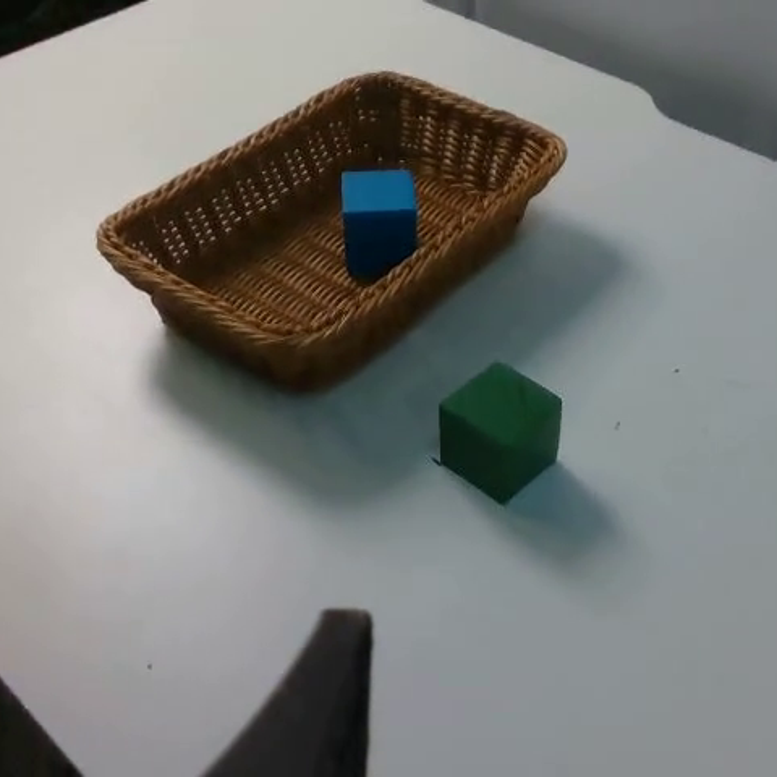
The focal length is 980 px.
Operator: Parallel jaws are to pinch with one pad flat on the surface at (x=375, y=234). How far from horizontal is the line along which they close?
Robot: 0 degrees
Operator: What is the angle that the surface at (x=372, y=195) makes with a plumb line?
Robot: 90 degrees
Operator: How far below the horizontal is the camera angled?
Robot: 44 degrees
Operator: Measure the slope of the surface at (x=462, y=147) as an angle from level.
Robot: 76 degrees
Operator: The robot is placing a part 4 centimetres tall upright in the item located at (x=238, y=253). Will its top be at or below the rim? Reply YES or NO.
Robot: YES
